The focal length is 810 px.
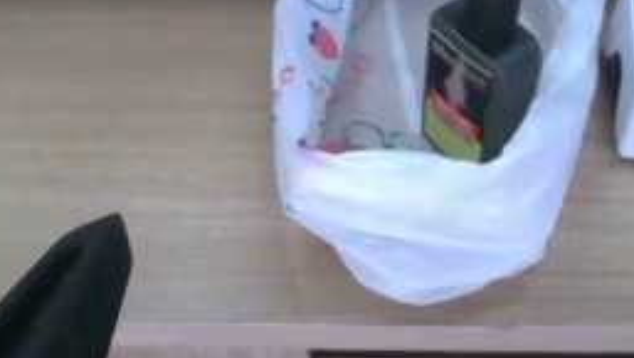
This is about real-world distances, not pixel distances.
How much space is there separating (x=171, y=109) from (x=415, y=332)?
9.13 inches

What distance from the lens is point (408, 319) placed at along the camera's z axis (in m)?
0.457

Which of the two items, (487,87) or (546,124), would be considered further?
(487,87)

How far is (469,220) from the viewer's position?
42.3cm

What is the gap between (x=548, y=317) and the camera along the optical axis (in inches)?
17.90

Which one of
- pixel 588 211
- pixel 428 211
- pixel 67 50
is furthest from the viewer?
pixel 67 50

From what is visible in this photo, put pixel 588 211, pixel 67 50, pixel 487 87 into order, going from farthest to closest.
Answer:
pixel 67 50 > pixel 588 211 > pixel 487 87

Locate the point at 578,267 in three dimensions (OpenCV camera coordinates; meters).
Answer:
(0.154, 0.053, 0.476)

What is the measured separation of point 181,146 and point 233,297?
0.405ft

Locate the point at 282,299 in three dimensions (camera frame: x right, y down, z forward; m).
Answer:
(-0.019, 0.070, 0.469)

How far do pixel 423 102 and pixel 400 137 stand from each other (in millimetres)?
34

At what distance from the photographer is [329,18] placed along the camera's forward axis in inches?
22.22

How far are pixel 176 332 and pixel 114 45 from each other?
24.2cm

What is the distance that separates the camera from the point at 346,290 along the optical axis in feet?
1.548

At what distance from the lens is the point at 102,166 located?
1.770ft

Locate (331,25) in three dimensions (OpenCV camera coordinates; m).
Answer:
(0.011, -0.099, 0.562)

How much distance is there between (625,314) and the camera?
45.4cm

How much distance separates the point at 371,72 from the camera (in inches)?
22.85

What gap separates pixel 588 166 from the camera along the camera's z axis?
526mm

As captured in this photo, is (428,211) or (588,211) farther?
(588,211)

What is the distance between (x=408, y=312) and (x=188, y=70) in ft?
0.807

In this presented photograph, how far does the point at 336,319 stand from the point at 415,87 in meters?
0.189

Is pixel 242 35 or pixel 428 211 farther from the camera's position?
pixel 242 35
